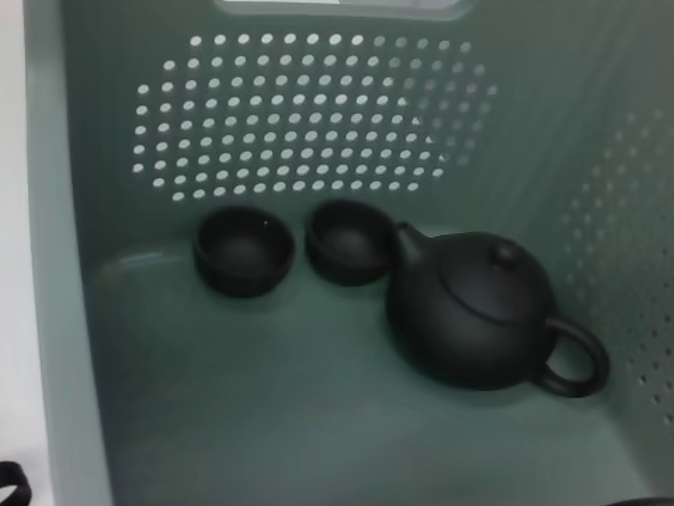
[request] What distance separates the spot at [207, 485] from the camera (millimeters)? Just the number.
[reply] 342
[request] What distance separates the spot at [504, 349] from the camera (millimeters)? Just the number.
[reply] 380
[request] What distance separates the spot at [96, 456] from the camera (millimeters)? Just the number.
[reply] 170
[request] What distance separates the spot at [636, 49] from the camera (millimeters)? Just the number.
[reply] 370
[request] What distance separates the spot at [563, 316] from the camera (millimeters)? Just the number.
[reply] 405
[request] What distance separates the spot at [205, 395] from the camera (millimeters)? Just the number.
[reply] 370
